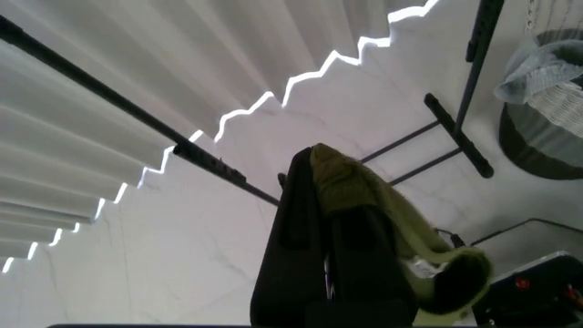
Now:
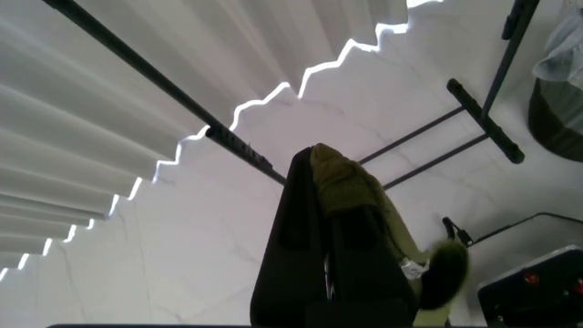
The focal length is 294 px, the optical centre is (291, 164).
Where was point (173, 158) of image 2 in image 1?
[158, 167]
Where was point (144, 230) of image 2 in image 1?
[129, 235]
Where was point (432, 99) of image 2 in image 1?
[409, 113]
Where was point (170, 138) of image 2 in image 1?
[155, 146]
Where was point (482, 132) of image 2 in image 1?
[455, 146]
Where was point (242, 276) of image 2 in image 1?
[223, 283]
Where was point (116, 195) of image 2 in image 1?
[102, 199]
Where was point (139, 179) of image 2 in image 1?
[125, 184]
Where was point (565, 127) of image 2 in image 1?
[528, 145]
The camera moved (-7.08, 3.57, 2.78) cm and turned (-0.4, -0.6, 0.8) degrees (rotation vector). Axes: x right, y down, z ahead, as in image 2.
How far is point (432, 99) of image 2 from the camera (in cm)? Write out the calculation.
In image 1: (409, 113)
Lens distortion: small
Corrected for the turn = (409, 113) rotated by (0.4, 0.6, -0.8) degrees = (412, 109)
Parallax in x = 412 − 432 = -20 px
Pixels from centre = 412 − 291 = 121 px
Depth = (focal length × move right − pixels from centre × move ahead) / parallax = (294 × (-7.08) − 121 × 2.78) / (-20) = (-2081.52 − 336.38) / (-20) = -2417.9 / (-20) = 120.9 cm
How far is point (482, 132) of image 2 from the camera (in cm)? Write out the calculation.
In image 1: (455, 146)
Lens distortion: small
Corrected for the turn = (455, 146) rotated by (0.4, 0.6, -0.8) degrees = (459, 142)
Parallax in x = 459 − 482 = -23 px
Pixels from centre = 459 − 291 = 168 px
Depth = (focal length × move right − pixels from centre × move ahead) / parallax = (294 × (-7.08) − 168 × 2.78) / (-23) = (-2081.52 − 467.04) / (-23) = -2548.56 / (-23) = 110.8 cm
